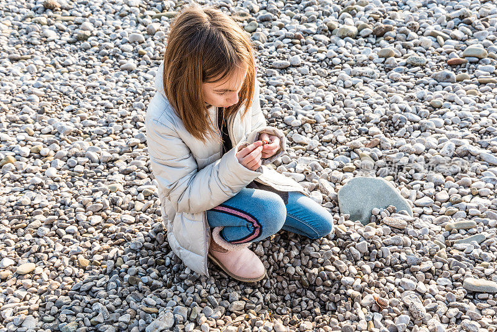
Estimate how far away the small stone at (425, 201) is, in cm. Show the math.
Edges: (413, 202), (434, 201)
True size: about 13.8 cm
Size in pixels = sqrt((434 - 413)^2 + (202 - 201)^2) = 21 px
Focal length: about 470 px
Depth = focal length * true size / size in pixels = 470 * 13.8 / 21 = 308.9 cm
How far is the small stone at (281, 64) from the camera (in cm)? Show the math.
Edges: (271, 64), (290, 64)
True size: about 18.3 cm
Size in pixels = 290 - 271 = 19 px
Depth = focal length * true size / size in pixels = 470 * 18.3 / 19 = 452.7 cm
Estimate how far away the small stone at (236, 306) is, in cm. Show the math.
Edges: (228, 306), (245, 305)
True size: about 9.1 cm
Size in pixels = sqrt((245 - 228)^2 + (306 - 305)^2) = 17 px
Depth = focal length * true size / size in pixels = 470 * 9.1 / 17 = 251.6 cm
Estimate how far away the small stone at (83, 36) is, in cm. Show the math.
Edges: (75, 35), (90, 35)
True size: about 16.3 cm
Size in pixels = 90 - 75 = 15 px
Depth = focal length * true size / size in pixels = 470 * 16.3 / 15 = 510.7 cm
